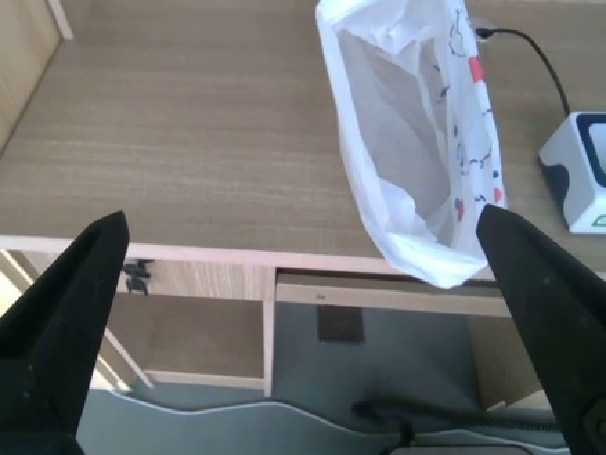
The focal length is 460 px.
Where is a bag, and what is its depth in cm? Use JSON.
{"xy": [418, 138], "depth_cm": 51.1}
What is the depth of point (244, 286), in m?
0.551
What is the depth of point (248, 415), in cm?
104.7
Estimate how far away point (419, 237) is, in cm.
39.2
